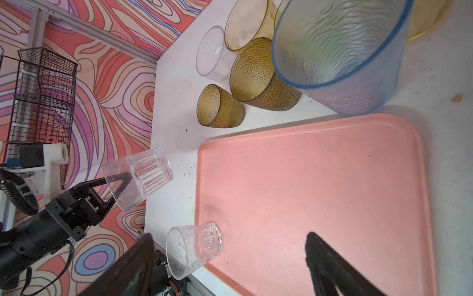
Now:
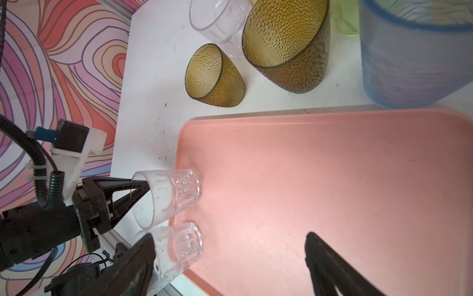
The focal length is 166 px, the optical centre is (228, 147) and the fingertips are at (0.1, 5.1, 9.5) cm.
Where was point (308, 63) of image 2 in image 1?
[274, 93]
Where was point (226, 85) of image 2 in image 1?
[226, 113]
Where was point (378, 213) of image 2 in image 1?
[350, 201]
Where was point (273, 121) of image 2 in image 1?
[266, 135]
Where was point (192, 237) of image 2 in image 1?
[213, 235]
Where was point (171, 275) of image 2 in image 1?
[197, 265]
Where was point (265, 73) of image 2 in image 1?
[249, 103]
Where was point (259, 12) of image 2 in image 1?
[240, 62]
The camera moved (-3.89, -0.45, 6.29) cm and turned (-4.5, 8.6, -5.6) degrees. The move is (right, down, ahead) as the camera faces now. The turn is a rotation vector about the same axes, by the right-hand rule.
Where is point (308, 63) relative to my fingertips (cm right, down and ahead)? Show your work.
In image 1: (274, 93)
Lens distortion: small
Corrected for the turn = (274, 93) rotated by (4.5, -8.6, 5.6) degrees = (255, 84)
Disparity in x = 255 - 308 = -53 px
Pixels from centre = 255 - 228 = 27 px
Depth = (focal length * move right - pixels from centre * move ahead) / disparity = (166 * (-3.89) - 27 * 6.29) / (-53) = (-645.74 - 169.83) / (-53) = -815.57 / (-53) = 15.4 cm
Right of the camera ≈ 7.4 cm
Down from the camera ≈ -7.3 cm
From the fingertips = (right, down, depth) - fingertips = (7.4, -7.3, 15.4) - (0.1, 5.1, 9.5) = (7.3, -12.4, 5.9) cm
If I closed now, would that point be between the fingertips? no
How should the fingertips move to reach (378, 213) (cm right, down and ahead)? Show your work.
In image 1: (350, 201)
Lens distortion: small
Corrected for the turn = (350, 201) rotated by (4.5, -8.6, 5.6) degrees = (309, 192)
Disparity in x = 309 - 378 = -69 px
Pixels from centre = 309 - 228 = 81 px
Depth = (focal length * move right - pixels from centre * move ahead) / disparity = (166 * (-3.89) - 81 * 6.29) / (-69) = (-645.74 - 509.49) / (-69) = -1155.23 / (-69) = 16.7 cm
Right of the camera ≈ 15.2 cm
Down from the camera ≈ 6.2 cm
From the fingertips = (right, down, depth) - fingertips = (15.2, 6.2, 16.7) - (0.1, 5.1, 9.5) = (15.1, 1.1, 7.2) cm
If I closed now, would that point be between the fingertips? no
